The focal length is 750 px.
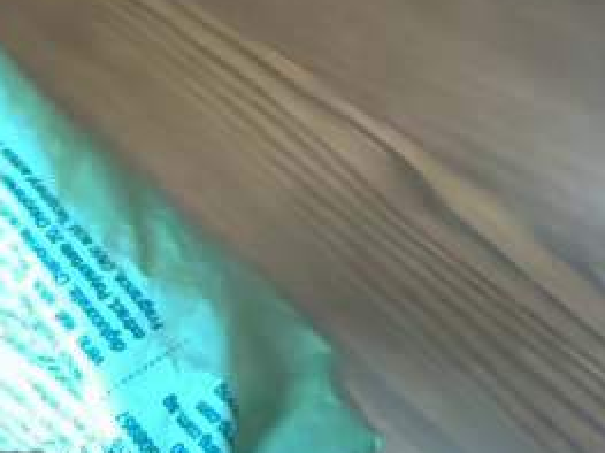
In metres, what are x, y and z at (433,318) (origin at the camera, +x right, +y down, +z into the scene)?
(0.044, 0.031, 0.261)

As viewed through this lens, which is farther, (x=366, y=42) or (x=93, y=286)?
(x=366, y=42)

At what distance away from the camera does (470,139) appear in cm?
26.0

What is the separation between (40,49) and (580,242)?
11.00 inches

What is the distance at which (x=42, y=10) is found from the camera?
1.244ft

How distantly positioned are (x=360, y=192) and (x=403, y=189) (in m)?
0.017

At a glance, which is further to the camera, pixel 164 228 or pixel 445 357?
pixel 445 357

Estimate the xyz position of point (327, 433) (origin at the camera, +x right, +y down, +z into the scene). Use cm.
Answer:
(0.3, 2.3, 8.5)

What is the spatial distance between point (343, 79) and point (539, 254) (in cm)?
9.7

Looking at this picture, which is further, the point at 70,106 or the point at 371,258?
the point at 70,106

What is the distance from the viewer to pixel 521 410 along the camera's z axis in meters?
0.245

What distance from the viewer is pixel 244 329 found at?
0.301 feet

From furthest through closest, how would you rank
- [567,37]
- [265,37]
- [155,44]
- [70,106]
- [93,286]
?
1. [70,106]
2. [155,44]
3. [265,37]
4. [567,37]
5. [93,286]

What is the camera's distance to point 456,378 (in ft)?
0.839

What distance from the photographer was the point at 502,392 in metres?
0.248

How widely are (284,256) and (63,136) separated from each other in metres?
0.194

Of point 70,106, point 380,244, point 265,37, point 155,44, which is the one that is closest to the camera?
point 380,244

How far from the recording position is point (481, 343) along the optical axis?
253 mm

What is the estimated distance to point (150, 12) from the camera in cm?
34.0

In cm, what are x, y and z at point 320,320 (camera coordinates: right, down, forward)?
(0.6, 3.5, 28.2)

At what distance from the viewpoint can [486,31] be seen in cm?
26.1

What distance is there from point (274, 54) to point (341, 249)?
8.6 centimetres

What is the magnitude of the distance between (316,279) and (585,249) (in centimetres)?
9.4
